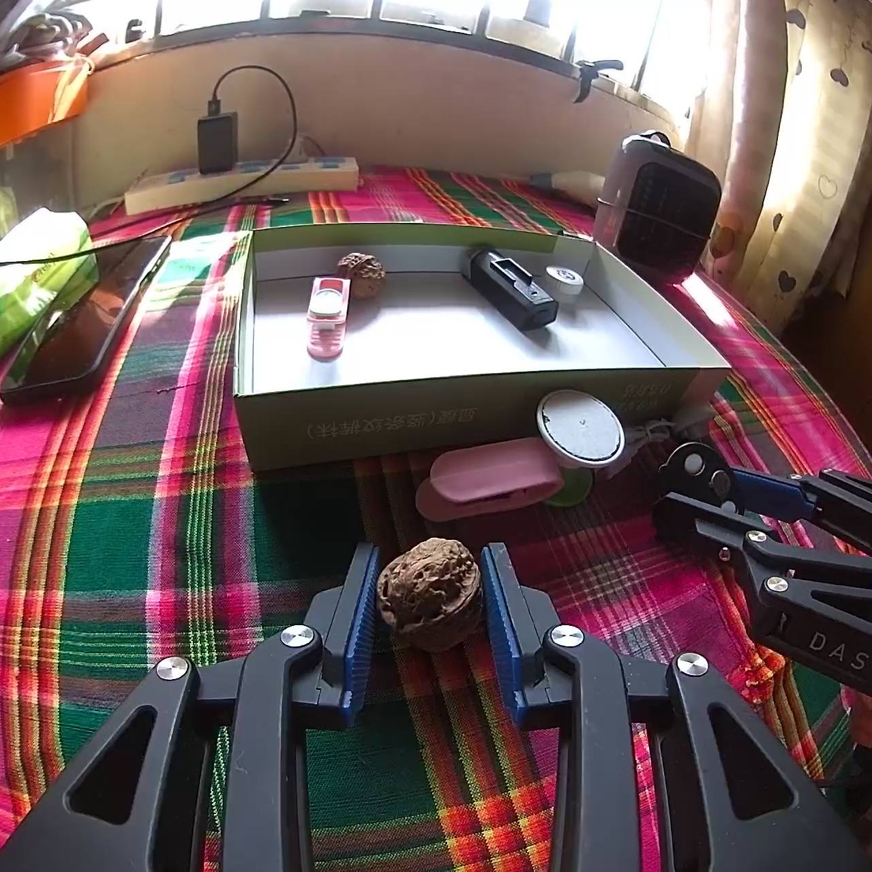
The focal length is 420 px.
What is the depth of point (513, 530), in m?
0.144
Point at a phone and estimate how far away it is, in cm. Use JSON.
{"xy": [86, 320], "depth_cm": 17.6}
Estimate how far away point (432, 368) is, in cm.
19.0
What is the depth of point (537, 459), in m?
0.134
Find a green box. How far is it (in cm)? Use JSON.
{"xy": [363, 423], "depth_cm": 13.4}
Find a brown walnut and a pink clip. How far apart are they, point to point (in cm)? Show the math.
Brown walnut: pixel (429, 593), depth ≈ 9.8 cm
Pink clip: pixel (326, 317), depth ≈ 17.0 cm
Difference in the image plane ≈ 10.1 cm
Depth difference = 17.0 - 9.8 = 7.2 cm
Total distance = sqrt(difference in the image plane^2 + depth difference^2) = sqrt(10.1^2 + 7.2^2) = 12.4 cm
